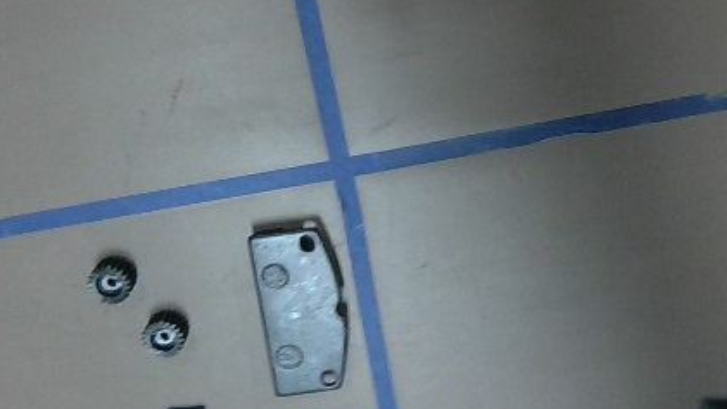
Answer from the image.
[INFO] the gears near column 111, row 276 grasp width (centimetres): 2.2
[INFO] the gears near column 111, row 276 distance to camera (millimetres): 398
